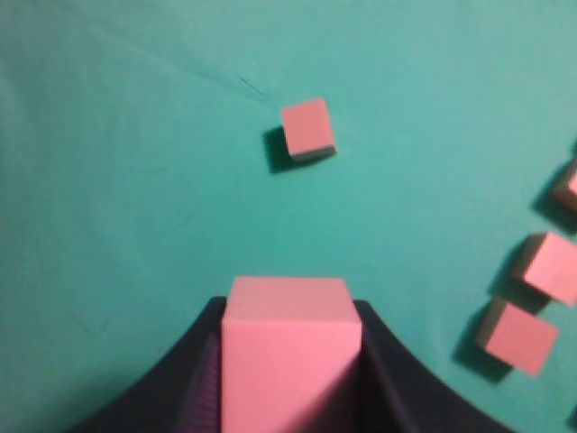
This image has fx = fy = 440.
Q1. i need the depth for the single cube at (307,129)
I need it in mm.
A1. 287

Q2. Find the real distance, not the image one, between the green table at (117,180) and the pink cube at (287,347). I need it in mm.
A2. 275

Q3. From where the camera stands, is the pink cube at (287,347) or point (315,74) closer?
A3. pink cube at (287,347)

Q4. What depth would a depth sensor at the camera report for the green table at (117,180) in mm?
A4. 336

